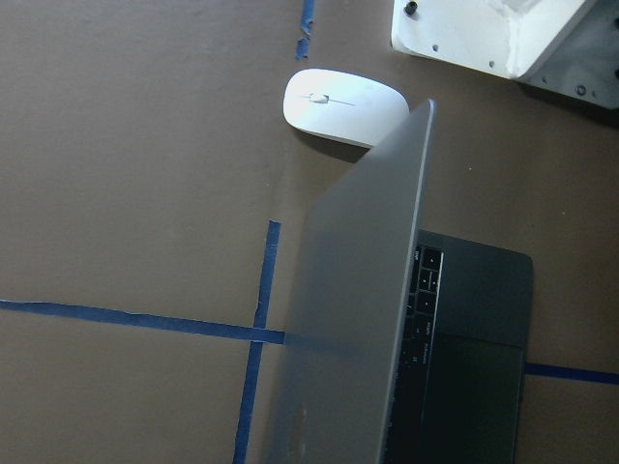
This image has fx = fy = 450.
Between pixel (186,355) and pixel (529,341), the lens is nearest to pixel (186,355).
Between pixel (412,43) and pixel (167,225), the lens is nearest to pixel (167,225).
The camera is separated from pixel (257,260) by 356mm.
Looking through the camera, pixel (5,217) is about 317mm away.
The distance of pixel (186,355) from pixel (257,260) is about 88mm.
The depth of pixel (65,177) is 330mm.
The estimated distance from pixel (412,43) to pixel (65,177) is 312mm.
